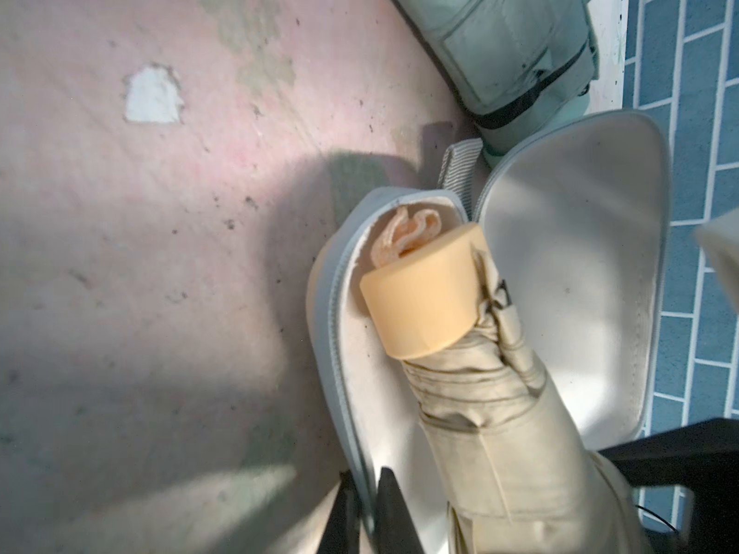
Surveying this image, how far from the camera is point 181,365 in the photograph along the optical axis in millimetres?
68

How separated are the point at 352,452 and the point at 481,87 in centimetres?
12.4

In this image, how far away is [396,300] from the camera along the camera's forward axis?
0.080 metres

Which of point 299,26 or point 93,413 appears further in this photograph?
point 299,26

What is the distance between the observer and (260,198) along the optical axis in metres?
0.079

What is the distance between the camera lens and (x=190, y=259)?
2.72 inches

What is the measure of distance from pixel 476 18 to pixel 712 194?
52.8 cm

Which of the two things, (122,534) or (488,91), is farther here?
(488,91)

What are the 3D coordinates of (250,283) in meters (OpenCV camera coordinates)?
(-0.030, 0.002, 0.078)

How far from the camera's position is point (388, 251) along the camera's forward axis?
0.087 m

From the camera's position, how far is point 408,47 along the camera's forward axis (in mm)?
116

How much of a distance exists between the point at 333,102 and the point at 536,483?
11.7 centimetres

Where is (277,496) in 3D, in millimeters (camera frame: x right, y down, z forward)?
(-26, 58, 84)

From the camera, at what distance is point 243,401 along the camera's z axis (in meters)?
0.077

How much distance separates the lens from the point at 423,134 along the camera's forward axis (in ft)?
0.406

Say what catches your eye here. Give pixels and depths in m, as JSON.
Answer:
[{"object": "beige sleeve", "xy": [508, 443], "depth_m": 0.084}]

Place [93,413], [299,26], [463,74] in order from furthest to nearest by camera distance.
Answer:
1. [463,74]
2. [299,26]
3. [93,413]

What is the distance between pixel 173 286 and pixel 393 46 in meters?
0.100
